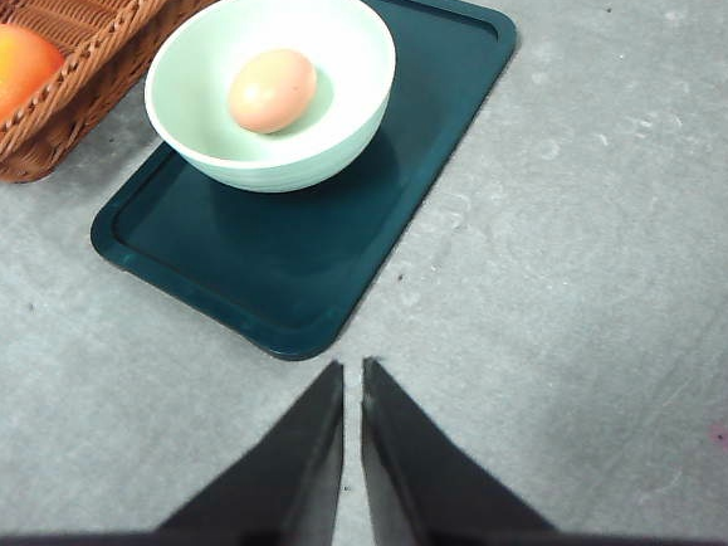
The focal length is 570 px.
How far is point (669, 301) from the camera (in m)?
0.279
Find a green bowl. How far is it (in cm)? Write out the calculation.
Pixel: (201, 94)
Edges: (153, 58), (385, 111)
Apparent size = sqrt((385 - 153)**2 + (111 - 58)**2) = 238 px
Real size ~ 12.4 cm
Distance from the camera = focal length * real size / apparent size = 570 * 12.4 / 238 = 29.7 cm
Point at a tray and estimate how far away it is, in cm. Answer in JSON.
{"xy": [304, 257], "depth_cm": 31.0}
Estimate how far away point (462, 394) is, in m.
0.269
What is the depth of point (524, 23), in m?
0.385
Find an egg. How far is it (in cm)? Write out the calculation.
Pixel: (270, 89)
Edges: (242, 128), (301, 54)
Apparent size = sqrt((301 - 242)**2 + (128 - 54)**2) = 95 px
Real size ~ 5.4 cm
Distance from the camera = focal length * real size / apparent size = 570 * 5.4 / 95 = 32.4 cm
